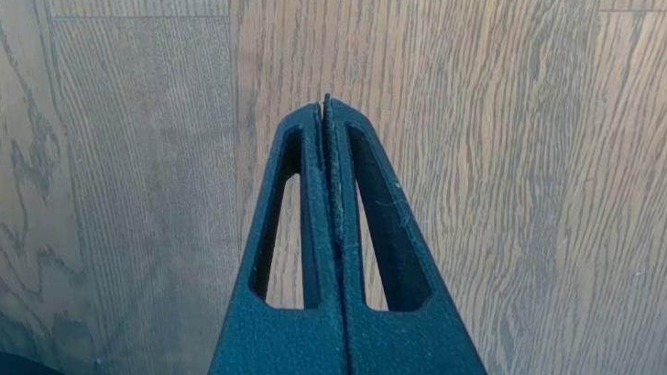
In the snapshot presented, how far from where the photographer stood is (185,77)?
407mm

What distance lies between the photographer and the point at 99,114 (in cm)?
41.5

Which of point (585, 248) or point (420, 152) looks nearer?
point (420, 152)

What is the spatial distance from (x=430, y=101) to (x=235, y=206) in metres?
0.167

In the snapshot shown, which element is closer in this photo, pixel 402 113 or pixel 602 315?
pixel 402 113

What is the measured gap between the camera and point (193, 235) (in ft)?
1.514

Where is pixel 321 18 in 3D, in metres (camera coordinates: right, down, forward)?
(-0.010, -0.116, 0.396)

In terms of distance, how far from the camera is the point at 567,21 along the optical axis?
0.411 meters

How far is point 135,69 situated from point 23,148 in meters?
0.111

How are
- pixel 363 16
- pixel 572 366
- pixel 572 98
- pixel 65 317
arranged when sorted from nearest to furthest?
pixel 363 16
pixel 572 98
pixel 65 317
pixel 572 366

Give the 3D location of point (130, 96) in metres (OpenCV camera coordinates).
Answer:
(-0.149, -0.066, 0.410)

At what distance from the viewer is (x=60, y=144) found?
423 mm

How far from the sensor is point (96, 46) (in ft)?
1.291

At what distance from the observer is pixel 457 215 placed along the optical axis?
0.470 metres

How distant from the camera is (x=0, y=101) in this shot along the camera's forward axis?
1.333 feet

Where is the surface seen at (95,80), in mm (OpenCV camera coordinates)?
(-173, -77, 404)

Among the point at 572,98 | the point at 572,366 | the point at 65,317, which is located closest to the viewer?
the point at 572,98

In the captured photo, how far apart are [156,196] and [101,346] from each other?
0.158 metres

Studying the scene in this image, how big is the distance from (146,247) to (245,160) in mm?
111

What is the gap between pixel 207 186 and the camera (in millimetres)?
444

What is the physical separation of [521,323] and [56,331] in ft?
1.307

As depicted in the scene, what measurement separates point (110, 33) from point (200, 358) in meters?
0.287
